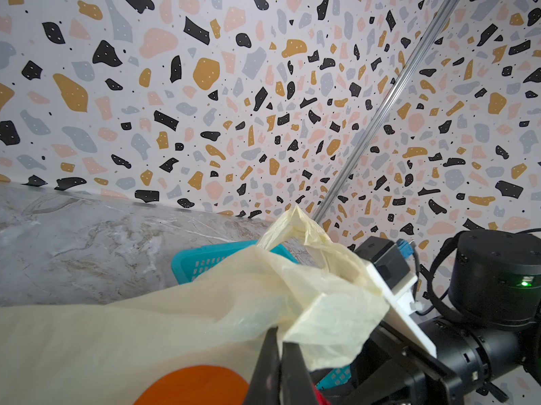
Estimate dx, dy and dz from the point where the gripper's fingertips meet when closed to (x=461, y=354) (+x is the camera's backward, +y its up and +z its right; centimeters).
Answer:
(-7.5, -5.8, 14.8)

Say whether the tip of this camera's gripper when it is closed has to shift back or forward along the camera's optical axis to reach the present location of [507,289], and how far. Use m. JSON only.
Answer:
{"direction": "forward", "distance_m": 0.064}

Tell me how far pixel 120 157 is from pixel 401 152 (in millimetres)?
867

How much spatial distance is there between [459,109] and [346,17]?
0.445 m

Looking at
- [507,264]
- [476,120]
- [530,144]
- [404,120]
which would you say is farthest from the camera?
[404,120]

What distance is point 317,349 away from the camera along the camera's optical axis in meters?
0.100

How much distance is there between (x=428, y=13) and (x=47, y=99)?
1.043m

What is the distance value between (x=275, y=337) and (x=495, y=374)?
219 mm

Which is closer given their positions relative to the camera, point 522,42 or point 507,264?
point 507,264

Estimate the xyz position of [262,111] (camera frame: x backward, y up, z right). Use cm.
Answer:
(-65.2, 23.6, -2.1)

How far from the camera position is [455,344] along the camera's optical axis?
171mm

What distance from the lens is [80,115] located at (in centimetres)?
47.7

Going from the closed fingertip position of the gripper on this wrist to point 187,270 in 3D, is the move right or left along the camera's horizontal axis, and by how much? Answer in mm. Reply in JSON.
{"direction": "left", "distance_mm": 136}

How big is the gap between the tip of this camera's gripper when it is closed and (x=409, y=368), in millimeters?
120

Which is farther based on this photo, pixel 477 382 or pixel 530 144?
pixel 530 144

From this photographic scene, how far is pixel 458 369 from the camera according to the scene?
0.532 ft

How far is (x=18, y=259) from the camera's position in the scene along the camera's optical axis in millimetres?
350

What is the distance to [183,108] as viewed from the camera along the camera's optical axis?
0.556 metres

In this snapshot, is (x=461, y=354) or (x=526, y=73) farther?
(x=526, y=73)

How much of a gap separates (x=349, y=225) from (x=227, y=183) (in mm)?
521

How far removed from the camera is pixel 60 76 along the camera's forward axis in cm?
43.7

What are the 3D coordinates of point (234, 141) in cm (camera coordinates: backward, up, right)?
(-66.0, 15.8, -10.1)

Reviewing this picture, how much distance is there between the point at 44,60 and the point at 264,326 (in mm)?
554

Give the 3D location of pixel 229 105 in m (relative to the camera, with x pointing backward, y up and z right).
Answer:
(-0.602, 0.231, -0.102)

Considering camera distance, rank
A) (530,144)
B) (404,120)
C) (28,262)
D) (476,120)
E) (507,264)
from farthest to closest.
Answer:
(404,120)
(476,120)
(530,144)
(28,262)
(507,264)

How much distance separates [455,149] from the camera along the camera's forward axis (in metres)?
0.696

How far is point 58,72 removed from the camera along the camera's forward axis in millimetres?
433
